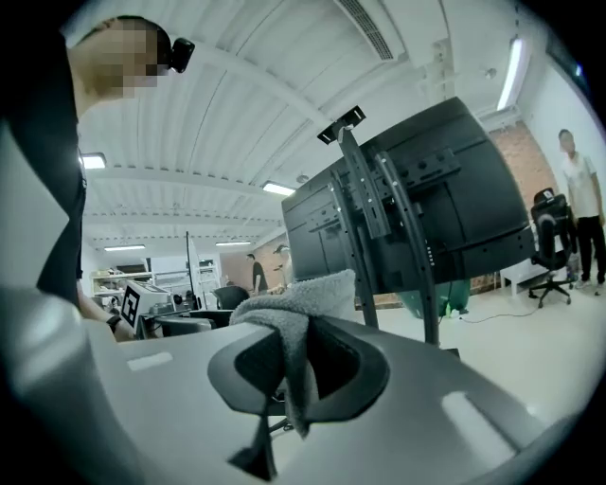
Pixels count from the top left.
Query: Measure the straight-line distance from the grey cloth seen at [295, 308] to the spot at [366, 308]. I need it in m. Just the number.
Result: 0.46
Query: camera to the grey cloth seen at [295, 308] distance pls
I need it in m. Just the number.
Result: 0.10
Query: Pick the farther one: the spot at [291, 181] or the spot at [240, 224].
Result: spot at [240, 224]
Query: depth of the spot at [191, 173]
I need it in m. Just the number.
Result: 1.76
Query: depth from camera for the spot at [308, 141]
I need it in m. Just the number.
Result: 1.83
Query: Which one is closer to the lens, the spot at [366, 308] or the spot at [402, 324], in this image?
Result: spot at [366, 308]
